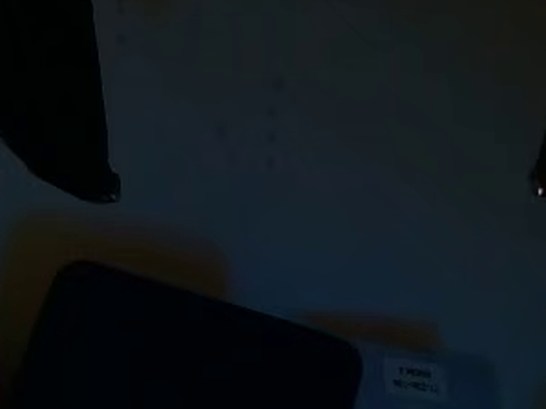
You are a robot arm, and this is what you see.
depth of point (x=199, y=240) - 19.8 cm.
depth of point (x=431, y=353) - 22.4 cm.
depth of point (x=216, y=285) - 19.5 cm.
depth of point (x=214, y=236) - 20.1 cm.
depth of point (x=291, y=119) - 23.7 cm.
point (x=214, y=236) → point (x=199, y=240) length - 0.5 cm.
